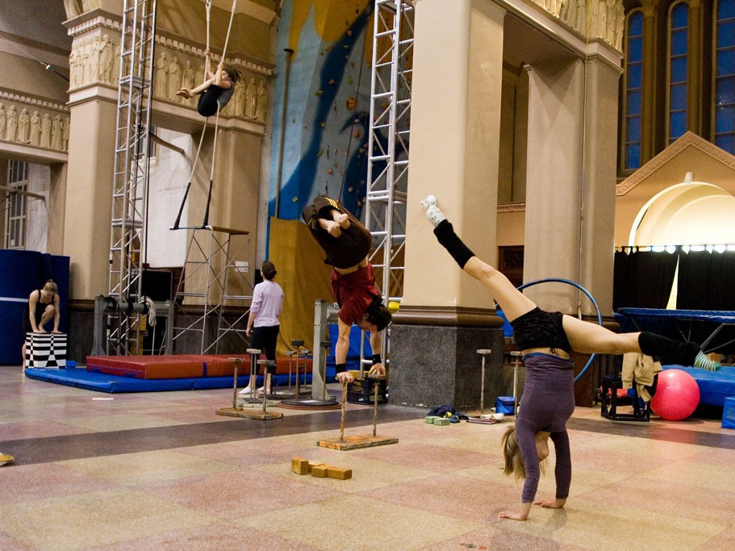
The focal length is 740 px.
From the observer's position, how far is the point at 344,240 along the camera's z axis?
6.96 meters

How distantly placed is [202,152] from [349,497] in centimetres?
1584

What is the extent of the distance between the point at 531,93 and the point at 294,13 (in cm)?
874

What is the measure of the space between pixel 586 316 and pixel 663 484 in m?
6.66

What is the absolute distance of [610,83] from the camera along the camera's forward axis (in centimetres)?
1327

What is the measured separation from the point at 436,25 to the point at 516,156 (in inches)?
719

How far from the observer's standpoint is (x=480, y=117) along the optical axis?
1060 cm

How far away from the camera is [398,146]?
1932 cm

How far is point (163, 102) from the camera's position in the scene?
18277 millimetres

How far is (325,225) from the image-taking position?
667 centimetres

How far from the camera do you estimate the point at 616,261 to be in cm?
2350

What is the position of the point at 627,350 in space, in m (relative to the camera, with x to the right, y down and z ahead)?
(1.61, 0.47, 4.55)

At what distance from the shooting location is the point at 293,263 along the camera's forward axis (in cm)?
1691

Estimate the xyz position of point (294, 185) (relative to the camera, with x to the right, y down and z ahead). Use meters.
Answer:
(-1.88, -2.34, 19.09)

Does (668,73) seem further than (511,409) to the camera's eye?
Yes

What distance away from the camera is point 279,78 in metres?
19.9

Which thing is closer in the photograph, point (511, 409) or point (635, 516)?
point (635, 516)

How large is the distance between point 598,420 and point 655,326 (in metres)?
5.54

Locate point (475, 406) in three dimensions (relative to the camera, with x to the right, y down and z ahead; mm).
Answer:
(1526, 1844, 10363)

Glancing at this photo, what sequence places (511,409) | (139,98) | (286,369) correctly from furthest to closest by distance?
(139,98), (286,369), (511,409)

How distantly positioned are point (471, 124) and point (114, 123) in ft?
34.3

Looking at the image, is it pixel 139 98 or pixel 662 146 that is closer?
pixel 139 98

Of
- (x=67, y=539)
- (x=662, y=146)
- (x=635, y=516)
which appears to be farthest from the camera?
(x=662, y=146)
